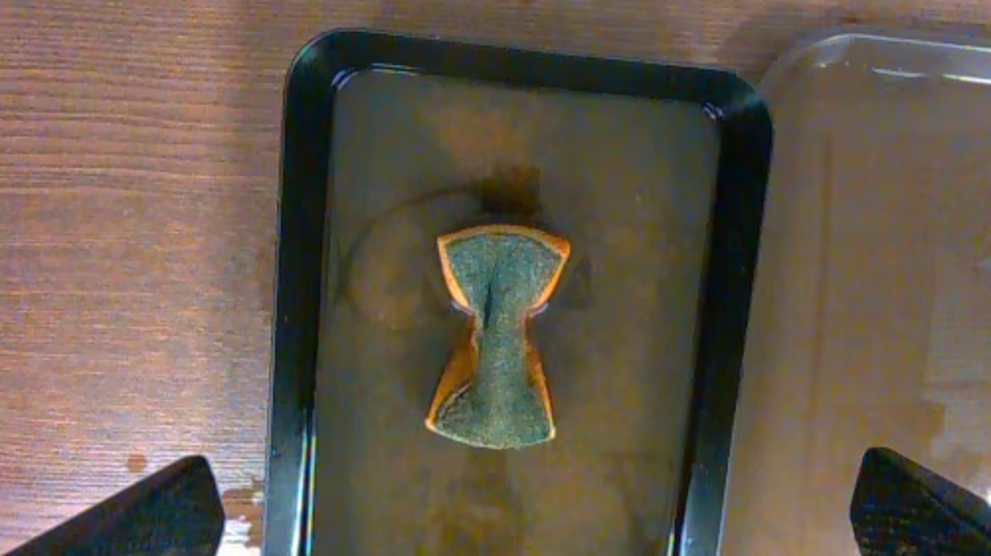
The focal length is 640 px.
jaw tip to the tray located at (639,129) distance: 21.7 centimeters
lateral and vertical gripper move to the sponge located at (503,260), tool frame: left by 1.5 centimeters and down by 4.2 centimeters
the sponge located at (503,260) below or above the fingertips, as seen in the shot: above
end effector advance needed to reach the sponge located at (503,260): 16.3 centimeters
